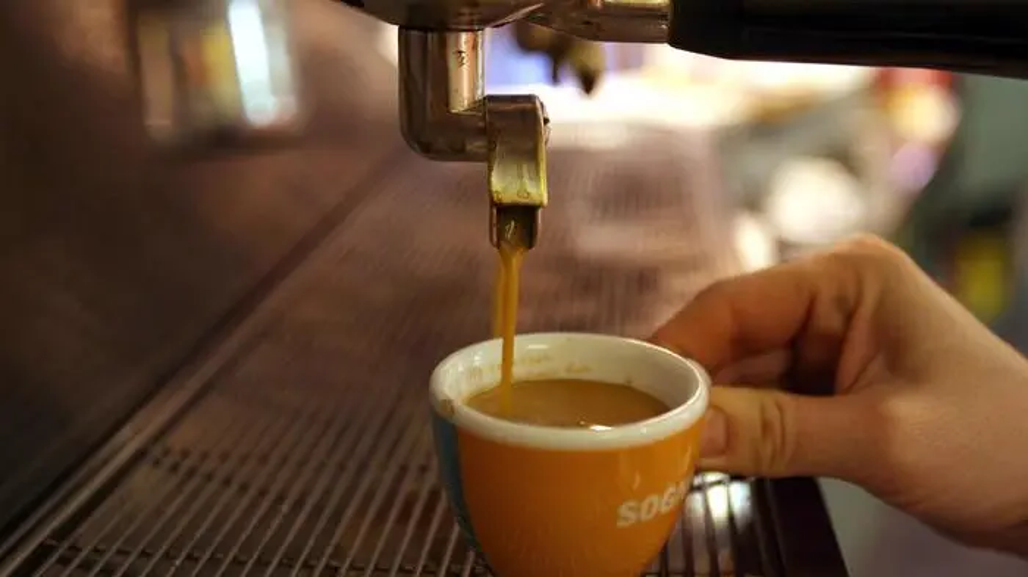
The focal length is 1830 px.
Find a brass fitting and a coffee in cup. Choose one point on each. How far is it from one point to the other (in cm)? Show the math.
Brass fitting: pixel (516, 168), depth ~ 40.9 cm
Coffee in cup: pixel (567, 403), depth ~ 45.6 cm
Difference in the image plane ~ 5.7 cm
Depth difference = 45.6 - 40.9 = 4.7 cm
Distance = sqrt(difference in the image plane**2 + depth difference**2) = sqrt(5.7**2 + 4.7**2) = 7.4 cm
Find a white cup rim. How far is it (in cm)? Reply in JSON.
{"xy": [572, 435], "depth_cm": 40.8}
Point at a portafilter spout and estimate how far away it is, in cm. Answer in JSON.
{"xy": [476, 125], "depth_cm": 41.9}
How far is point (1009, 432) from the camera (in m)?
0.52
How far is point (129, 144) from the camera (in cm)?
55.5
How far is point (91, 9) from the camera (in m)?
0.54
